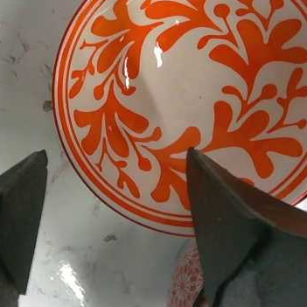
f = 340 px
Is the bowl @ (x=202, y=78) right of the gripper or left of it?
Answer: Right for the bowl @ (x=202, y=78).
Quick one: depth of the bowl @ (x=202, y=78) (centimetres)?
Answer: Roughly 17.7 centimetres.
